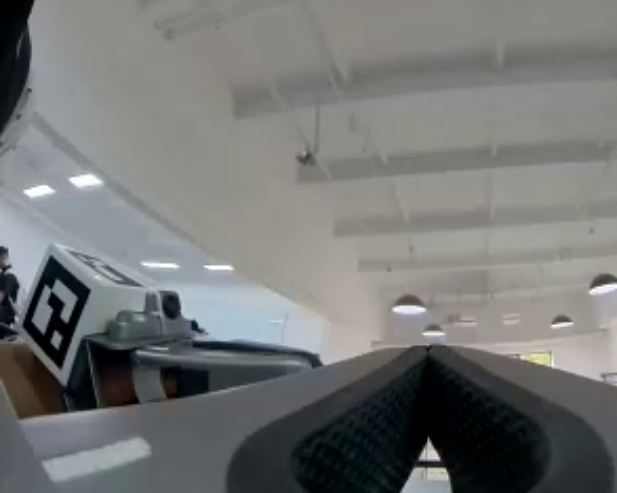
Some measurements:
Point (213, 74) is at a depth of 10ft.
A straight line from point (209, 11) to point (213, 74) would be 3ft long.
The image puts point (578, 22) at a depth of 5ft.
